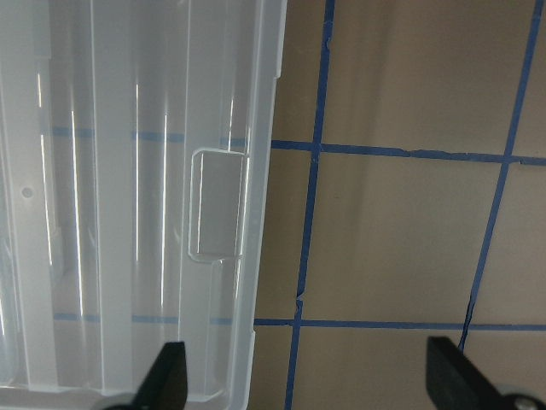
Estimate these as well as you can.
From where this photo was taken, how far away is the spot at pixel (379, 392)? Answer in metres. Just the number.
0.584

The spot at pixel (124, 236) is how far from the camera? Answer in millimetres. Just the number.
486

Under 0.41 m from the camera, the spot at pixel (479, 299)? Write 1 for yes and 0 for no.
0

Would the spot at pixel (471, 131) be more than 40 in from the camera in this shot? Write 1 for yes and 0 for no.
0

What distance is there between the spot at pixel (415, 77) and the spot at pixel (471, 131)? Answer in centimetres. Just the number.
9.8

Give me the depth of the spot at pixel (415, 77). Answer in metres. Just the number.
0.453

